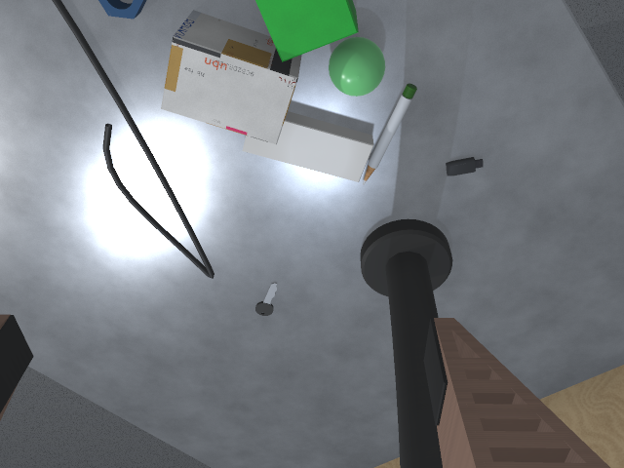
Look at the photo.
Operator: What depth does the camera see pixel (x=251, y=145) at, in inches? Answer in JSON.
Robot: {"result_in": 17.6}
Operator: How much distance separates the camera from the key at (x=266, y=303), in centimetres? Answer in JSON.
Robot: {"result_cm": 58.3}
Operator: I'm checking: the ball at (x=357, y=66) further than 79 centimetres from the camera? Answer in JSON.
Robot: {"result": false}
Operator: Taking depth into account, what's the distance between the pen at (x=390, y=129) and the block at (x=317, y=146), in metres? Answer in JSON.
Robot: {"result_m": 0.063}
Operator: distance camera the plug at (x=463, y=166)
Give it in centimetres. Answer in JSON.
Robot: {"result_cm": 46.7}
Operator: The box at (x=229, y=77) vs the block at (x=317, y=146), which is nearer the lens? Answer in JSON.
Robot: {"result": "box"}
